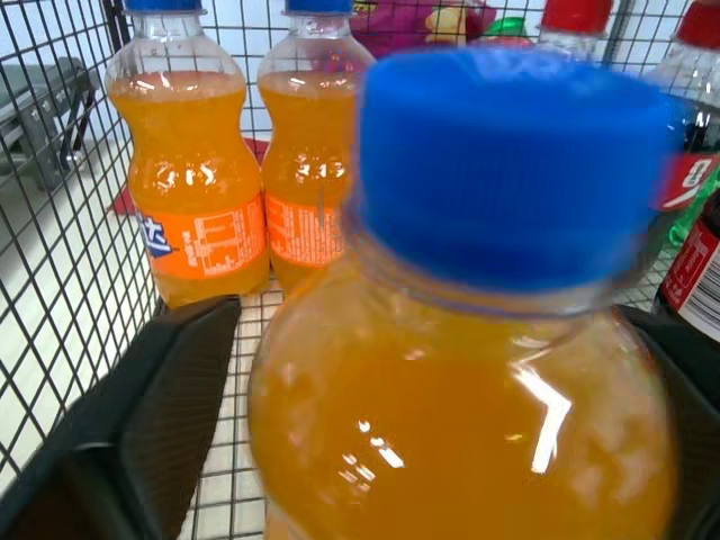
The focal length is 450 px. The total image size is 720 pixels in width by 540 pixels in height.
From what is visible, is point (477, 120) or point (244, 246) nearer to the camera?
point (477, 120)

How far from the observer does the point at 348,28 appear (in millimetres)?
216

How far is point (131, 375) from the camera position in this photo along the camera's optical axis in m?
0.063

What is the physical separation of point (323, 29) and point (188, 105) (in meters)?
0.071

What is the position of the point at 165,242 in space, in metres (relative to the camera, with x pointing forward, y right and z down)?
(0.225, -0.098, -0.015)

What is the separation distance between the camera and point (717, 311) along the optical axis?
0.163 m

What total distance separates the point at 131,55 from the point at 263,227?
4.00 inches

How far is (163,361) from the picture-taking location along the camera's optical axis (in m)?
0.066

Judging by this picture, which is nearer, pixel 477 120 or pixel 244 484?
pixel 477 120

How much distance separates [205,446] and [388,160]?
5.7 centimetres

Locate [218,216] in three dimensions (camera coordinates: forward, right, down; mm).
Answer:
(222, -71, -28)

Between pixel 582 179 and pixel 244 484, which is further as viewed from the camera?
pixel 244 484

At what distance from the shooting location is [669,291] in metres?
0.191

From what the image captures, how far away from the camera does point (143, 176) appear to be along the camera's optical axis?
217 mm

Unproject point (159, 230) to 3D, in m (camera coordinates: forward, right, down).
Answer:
(0.223, -0.101, -0.021)

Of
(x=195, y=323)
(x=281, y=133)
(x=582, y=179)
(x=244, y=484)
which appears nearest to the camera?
(x=582, y=179)

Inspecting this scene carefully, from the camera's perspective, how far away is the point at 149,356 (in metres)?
0.067

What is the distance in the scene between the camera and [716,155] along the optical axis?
0.212 m

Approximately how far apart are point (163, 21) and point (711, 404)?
0.233 metres

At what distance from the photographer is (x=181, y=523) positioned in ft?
0.225

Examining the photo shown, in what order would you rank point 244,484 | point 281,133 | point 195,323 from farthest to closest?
point 281,133 → point 244,484 → point 195,323

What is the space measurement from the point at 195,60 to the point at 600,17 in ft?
0.633

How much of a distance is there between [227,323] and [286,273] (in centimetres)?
16.1
